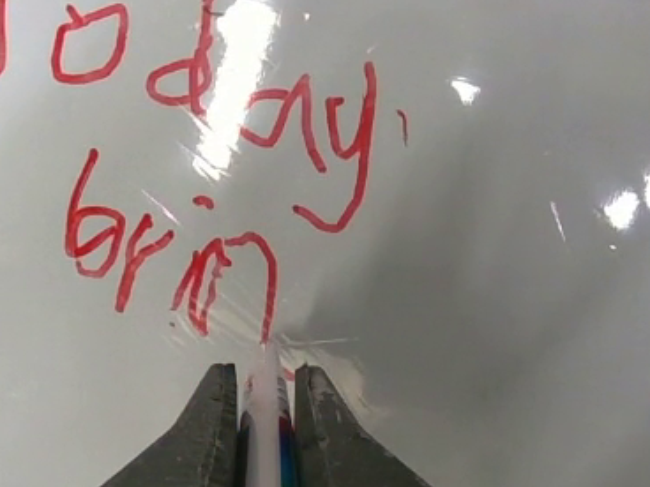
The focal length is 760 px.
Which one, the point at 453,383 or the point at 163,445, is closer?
the point at 163,445

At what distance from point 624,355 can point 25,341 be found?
166 mm

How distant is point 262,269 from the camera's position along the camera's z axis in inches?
8.17

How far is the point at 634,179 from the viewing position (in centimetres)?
19.7

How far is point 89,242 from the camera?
210 mm

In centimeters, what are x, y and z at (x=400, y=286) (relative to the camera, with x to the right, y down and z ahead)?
(2.0, 1.2, 20.5)

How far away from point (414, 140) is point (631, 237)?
60 millimetres

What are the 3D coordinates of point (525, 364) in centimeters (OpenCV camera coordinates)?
(5.3, 3.2, 20.4)

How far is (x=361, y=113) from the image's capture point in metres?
0.200

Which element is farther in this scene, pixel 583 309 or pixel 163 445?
pixel 583 309

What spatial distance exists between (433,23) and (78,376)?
5.42 inches

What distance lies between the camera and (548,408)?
205mm

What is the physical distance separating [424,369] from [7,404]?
0.405ft

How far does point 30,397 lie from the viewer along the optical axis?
21.8 centimetres

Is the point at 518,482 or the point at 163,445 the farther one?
the point at 518,482

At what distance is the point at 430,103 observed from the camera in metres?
0.198

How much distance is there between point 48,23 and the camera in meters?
0.203

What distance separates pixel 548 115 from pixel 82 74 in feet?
0.401

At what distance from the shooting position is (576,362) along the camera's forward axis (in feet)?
0.667

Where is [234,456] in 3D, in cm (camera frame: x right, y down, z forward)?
(-1.2, 2.8, 9.9)
